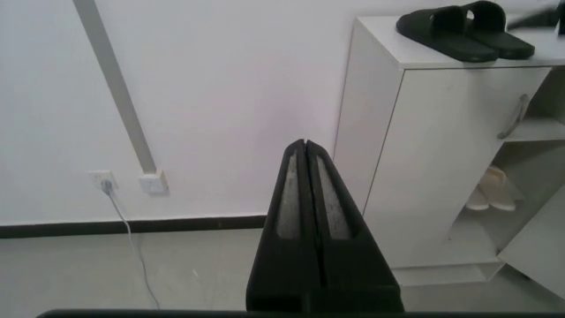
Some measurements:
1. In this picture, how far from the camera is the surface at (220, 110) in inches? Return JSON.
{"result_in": 29.7}
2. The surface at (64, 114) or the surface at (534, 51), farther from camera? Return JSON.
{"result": "surface at (64, 114)"}
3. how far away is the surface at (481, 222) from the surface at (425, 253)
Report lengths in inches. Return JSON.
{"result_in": 11.3}
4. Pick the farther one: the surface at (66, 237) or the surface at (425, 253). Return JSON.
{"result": "surface at (66, 237)"}
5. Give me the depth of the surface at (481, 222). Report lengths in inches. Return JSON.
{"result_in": 36.6}
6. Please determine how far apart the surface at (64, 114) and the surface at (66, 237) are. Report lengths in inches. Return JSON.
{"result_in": 21.6}
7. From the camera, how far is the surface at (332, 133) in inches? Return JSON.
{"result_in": 32.3}
